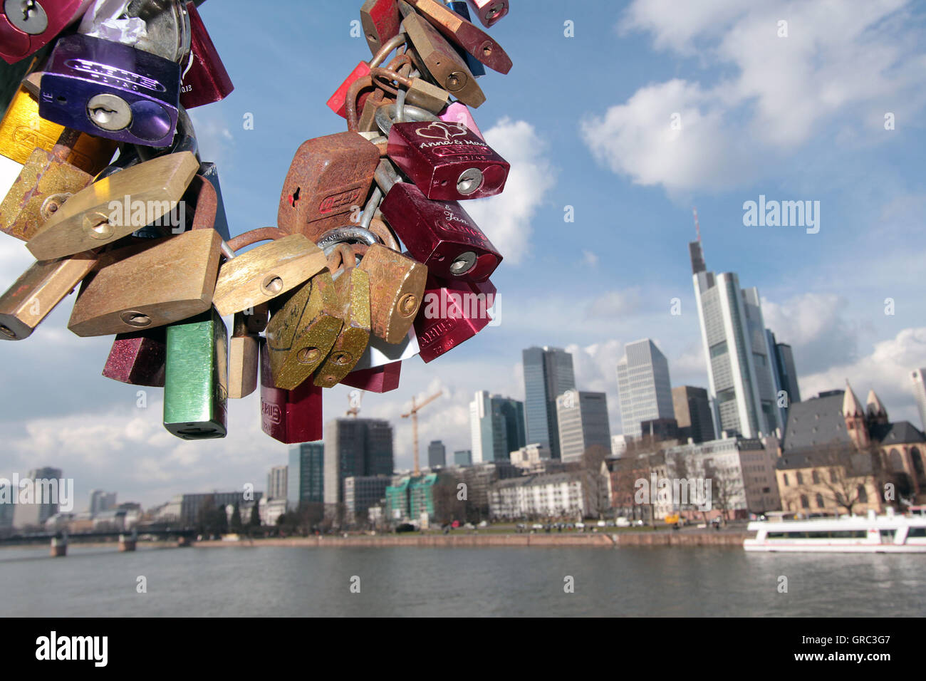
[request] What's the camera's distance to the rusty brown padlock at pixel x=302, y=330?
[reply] About 8.0 in.
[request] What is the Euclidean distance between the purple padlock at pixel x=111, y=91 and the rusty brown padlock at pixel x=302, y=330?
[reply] About 3.0 in.
